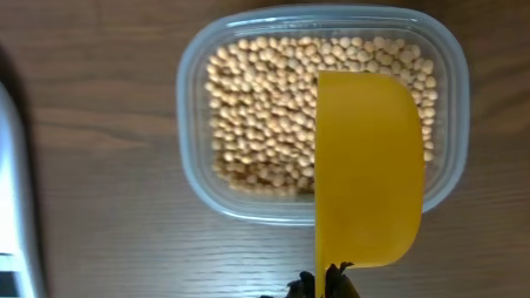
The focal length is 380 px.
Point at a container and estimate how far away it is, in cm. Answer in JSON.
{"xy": [293, 20], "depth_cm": 20.9}
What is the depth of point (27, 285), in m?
0.293
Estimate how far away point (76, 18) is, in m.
0.278
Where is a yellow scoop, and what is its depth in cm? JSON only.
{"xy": [368, 133], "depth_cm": 10.1}
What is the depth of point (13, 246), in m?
0.285
